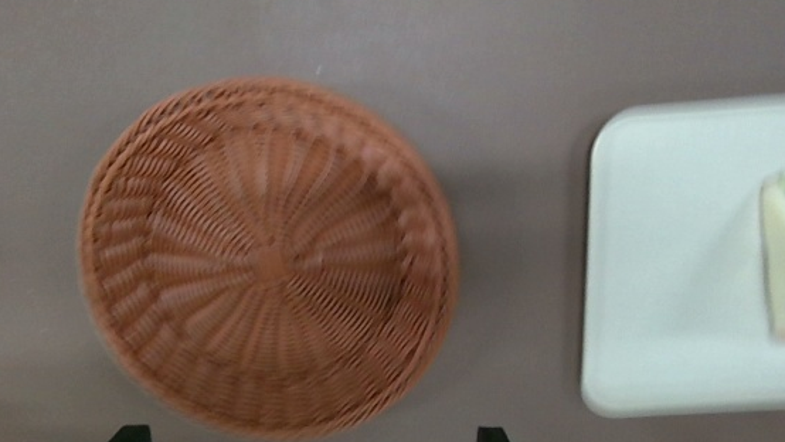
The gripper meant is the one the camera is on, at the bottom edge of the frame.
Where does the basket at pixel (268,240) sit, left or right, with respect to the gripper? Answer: Left, no doubt.
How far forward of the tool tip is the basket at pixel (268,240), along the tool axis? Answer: Roughly 0.300 m ahead of the tips.
